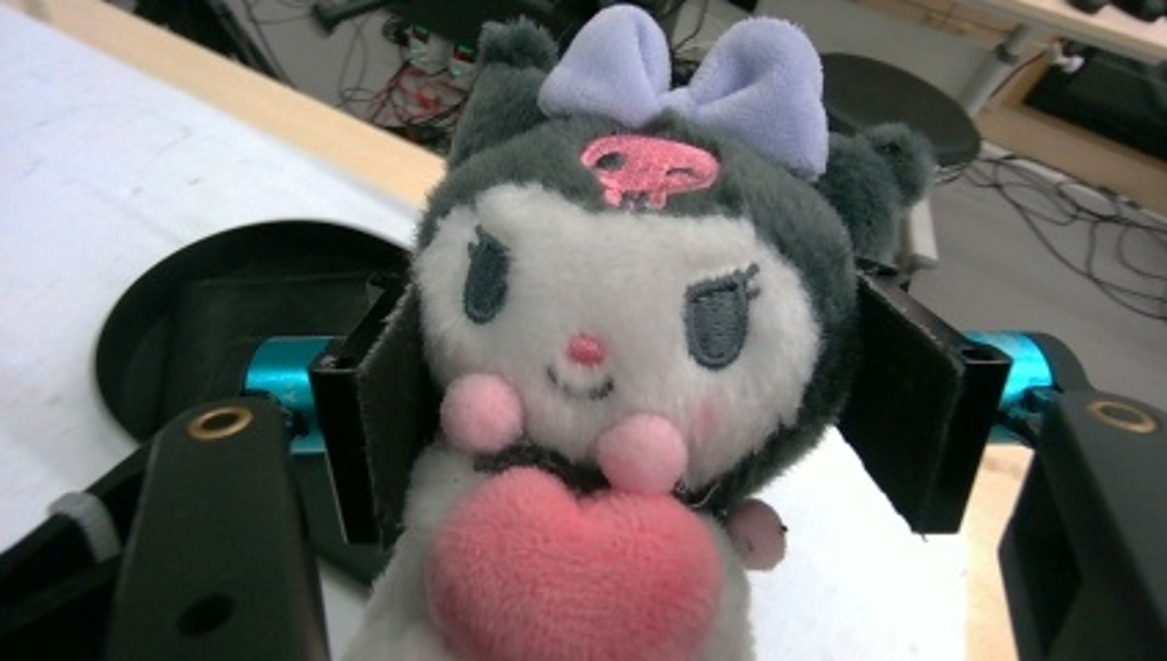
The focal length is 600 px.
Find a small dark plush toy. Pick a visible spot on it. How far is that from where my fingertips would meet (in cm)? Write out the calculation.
Where the fingertips would meet: at (629, 365), depth ~ 11.2 cm
Small dark plush toy: at (628, 296), depth ~ 7.5 cm
Forward = object depth - fingertip depth = 7.5 - 11.2 = -3.7 cm
Right of the fingertips ~ -0.3 cm
Down from the fingertips ~ -1.1 cm
Distance = sqrt(forward**2 + right**2 + down**2) = sqrt((-3.7)**2 + (-0.3)**2 + (-1.1)**2) = 3.9 cm
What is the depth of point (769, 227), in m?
0.079
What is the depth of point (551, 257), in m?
0.078
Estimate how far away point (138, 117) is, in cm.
40.7
